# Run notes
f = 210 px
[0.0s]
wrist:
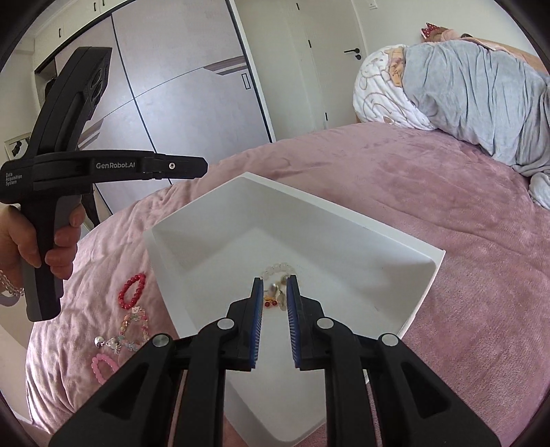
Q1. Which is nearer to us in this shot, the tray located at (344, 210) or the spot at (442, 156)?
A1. The tray located at (344, 210).

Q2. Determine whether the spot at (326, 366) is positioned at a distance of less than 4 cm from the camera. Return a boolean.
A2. False

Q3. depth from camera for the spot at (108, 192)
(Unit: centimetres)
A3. 139.9 cm.

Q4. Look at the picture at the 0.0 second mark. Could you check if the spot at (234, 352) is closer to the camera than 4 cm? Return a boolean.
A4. False

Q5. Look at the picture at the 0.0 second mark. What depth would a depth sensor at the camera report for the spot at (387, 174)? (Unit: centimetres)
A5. 41.3 cm.

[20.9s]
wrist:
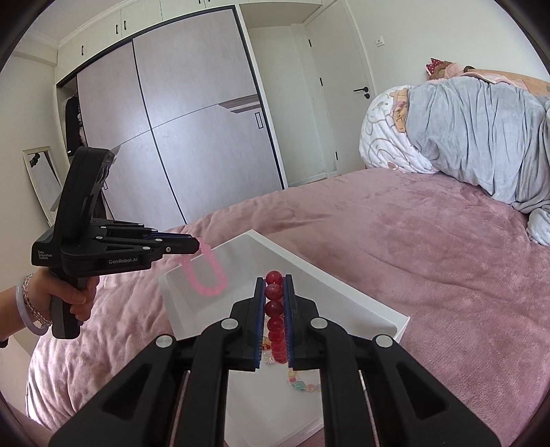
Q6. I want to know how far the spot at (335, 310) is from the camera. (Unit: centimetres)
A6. 22.5 cm.

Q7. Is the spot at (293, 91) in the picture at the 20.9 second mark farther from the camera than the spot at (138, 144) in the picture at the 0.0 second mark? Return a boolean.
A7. True

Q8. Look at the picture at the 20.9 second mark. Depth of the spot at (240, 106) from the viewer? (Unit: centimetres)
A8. 148.6 cm.

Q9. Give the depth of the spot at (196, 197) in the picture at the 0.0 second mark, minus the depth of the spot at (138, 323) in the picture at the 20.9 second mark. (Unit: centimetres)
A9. 13.8 cm.

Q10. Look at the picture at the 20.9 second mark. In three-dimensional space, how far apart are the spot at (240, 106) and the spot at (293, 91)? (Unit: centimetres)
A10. 95.8 cm.

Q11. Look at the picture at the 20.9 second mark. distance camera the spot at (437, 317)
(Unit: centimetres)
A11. 21.6 cm.

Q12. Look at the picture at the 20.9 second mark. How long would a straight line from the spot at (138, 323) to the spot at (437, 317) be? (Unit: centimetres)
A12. 52.6 cm.

